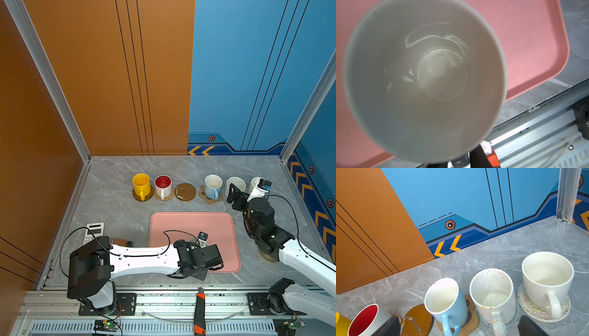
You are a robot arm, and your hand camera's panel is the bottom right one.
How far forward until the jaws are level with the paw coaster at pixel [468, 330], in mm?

131

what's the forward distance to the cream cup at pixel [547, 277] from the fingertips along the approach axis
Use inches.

6.6

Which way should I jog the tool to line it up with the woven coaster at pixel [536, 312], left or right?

right

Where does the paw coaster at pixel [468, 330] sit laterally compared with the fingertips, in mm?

21 to the right

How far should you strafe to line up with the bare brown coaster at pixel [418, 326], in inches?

4.7 to the left

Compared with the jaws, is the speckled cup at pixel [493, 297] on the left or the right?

right

